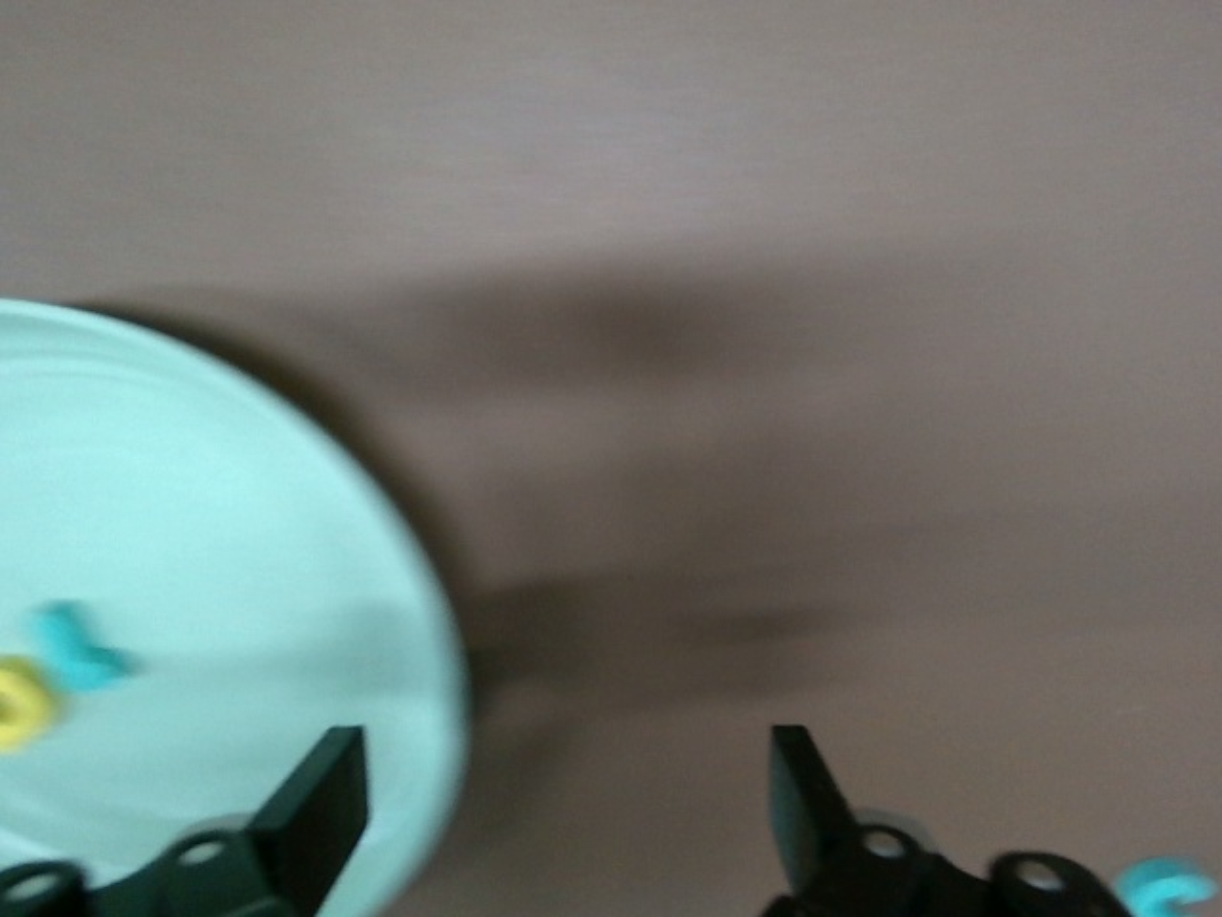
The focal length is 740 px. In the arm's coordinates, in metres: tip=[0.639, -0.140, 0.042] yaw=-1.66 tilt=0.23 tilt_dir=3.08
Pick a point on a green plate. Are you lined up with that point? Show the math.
Green plate: at (226, 545)
Going straight down, the gripper lands at: (579, 629)
Offset right in the image ≈ -0.094 m
Offset up in the image ≈ 0.030 m
Image right, in the arm's axes = (cos(yaw), sin(yaw)) = (cos(-1.66), sin(-1.66)) = (-0.089, -0.996)
Image up, in the arm's axes = (-sin(yaw), cos(yaw)) = (0.996, -0.089)
Move = offset right * image right + offset up * image up = -0.094 * (-0.089, -0.996) + 0.030 * (0.996, -0.089) = (0.038, 0.091) m
Target = tip + move = (0.639, -0.140) + (0.038, 0.091) = (0.677, -0.049) m
Distance to move = sqrt(0.038^2 + 0.091^2) = 0.099 m
Lined up (within 0.02 m)? 0.099 >= 0.02, so no
